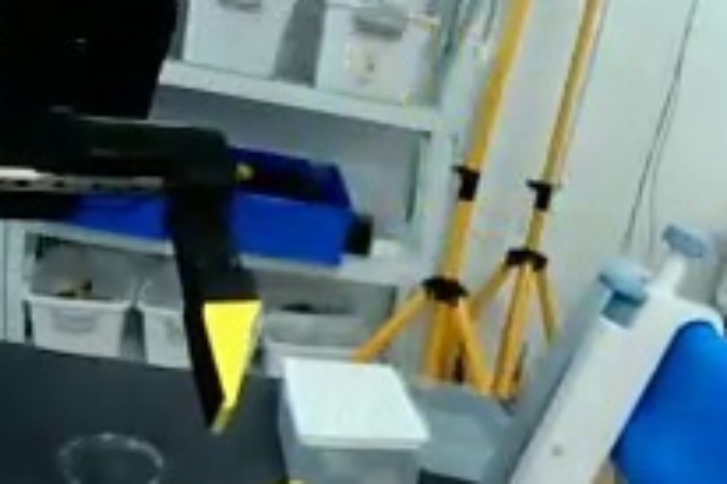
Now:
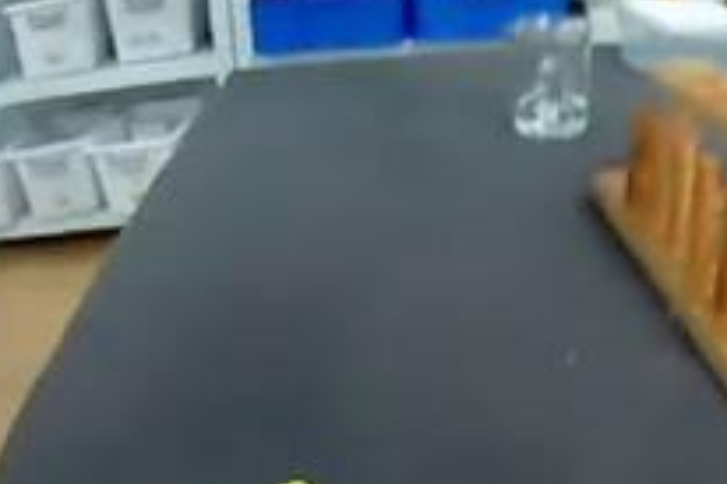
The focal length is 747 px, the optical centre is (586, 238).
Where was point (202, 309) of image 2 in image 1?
out of view
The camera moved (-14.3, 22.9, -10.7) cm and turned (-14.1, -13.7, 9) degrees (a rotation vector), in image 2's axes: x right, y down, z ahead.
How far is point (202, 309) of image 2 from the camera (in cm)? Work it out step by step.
Same point in image 1: out of view, so can't triangulate
Depth by eye ~ 33.6 cm
